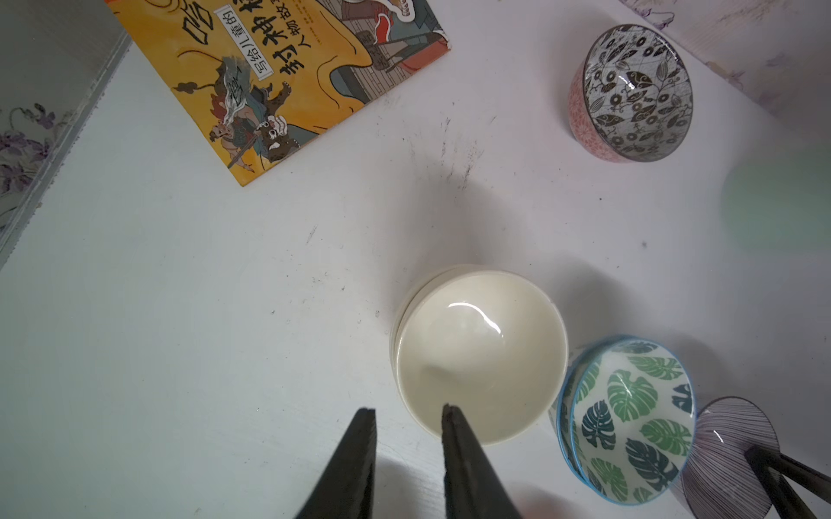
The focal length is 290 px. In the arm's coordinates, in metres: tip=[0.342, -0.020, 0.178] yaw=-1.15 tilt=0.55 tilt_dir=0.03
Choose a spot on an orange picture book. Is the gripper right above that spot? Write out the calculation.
Orange picture book: at (269, 69)
Going straight down, the gripper lands at: (368, 323)
Gap right in the image ≈ -0.082 m
Gap up in the image ≈ 0.202 m
Image right, in the arm's axes = (cos(yaw), sin(yaw)) = (cos(-1.15), sin(-1.15)) = (0.408, -0.913)
Image up, in the arm's axes = (-sin(yaw), cos(yaw)) = (0.913, 0.408)
Move = gap right × image right + gap up × image up = -0.082 × (0.408, -0.913) + 0.202 × (0.913, 0.408) = (0.151, 0.157) m
Goal = tip + move = (0.342, -0.020) + (0.151, 0.157) = (0.493, 0.137) m
Length of the move = √(0.151² + 0.157²) = 0.218 m
Lined up (within 0.02 m)? 0.218 ≥ 0.02, so no
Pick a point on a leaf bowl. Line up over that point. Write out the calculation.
Leaf bowl: at (630, 92)
Going straight down, the gripper lands at: (368, 323)
Gap right in the image ≈ 0.267 m
Gap up in the image ≈ 0.213 m
Image right, in the arm's axes = (cos(yaw), sin(yaw)) = (cos(-1.15), sin(-1.15)) = (0.408, -0.913)
Image up, in the arm's axes = (-sin(yaw), cos(yaw)) = (0.913, 0.408)
Move = gap right × image right + gap up × image up = 0.267 × (0.408, -0.913) + 0.213 × (0.913, 0.408) = (0.303, -0.157) m
Goal = tip + move = (0.342, -0.020) + (0.303, -0.157) = (0.645, -0.177) m
Length of the move = √(0.303² + (-0.157)²) = 0.341 m
Lined up already (within 0.02 m)? 0.341 ≥ 0.02, so no
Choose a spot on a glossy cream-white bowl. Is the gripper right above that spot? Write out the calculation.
Glossy cream-white bowl: at (480, 347)
Going straight down, the gripper lands at: (368, 323)
Gap right in the image ≈ 0.089 m
Gap up in the image ≈ -0.016 m
Image right, in the arm's axes = (cos(yaw), sin(yaw)) = (cos(-1.15), sin(-1.15)) = (0.408, -0.913)
Image up, in the arm's axes = (-sin(yaw), cos(yaw)) = (0.913, 0.408)
Move = gap right × image right + gap up × image up = 0.089 × (0.408, -0.913) + (-0.016) × (0.913, 0.408) = (0.022, -0.088) m
Goal = tip + move = (0.342, -0.020) + (0.022, -0.088) = (0.364, -0.108) m
Length of the move = √(0.022² + (-0.088)²) = 0.091 m
Lined up (within 0.02 m)? 0.091 ≥ 0.02, so no
